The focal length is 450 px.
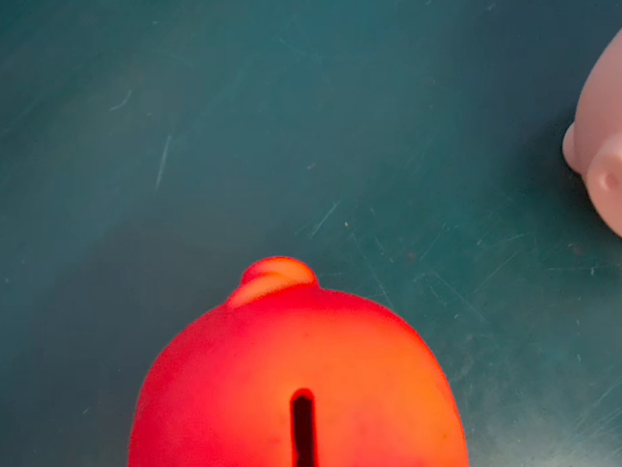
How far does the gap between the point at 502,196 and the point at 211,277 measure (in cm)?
13.5

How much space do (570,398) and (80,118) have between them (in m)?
0.25

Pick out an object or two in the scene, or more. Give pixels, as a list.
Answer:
- red piggy bank [302, 455]

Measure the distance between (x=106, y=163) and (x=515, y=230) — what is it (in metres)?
0.19

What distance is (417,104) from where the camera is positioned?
219mm

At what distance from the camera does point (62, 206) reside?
206mm

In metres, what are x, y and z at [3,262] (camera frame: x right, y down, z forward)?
(-0.132, 0.014, 0.200)

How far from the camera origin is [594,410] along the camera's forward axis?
0.603 ft

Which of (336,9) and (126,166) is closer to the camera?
(126,166)

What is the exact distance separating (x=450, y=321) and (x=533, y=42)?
13.2 cm

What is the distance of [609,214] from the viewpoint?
0.17 metres

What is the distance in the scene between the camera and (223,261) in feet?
0.66

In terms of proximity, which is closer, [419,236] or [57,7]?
[419,236]

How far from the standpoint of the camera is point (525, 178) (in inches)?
8.29

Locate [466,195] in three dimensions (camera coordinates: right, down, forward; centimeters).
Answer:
(7.1, -1.5, 20.8)

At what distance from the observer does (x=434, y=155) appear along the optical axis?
0.699ft

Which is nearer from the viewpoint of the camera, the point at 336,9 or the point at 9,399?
the point at 9,399

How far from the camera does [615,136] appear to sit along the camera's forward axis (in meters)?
0.16
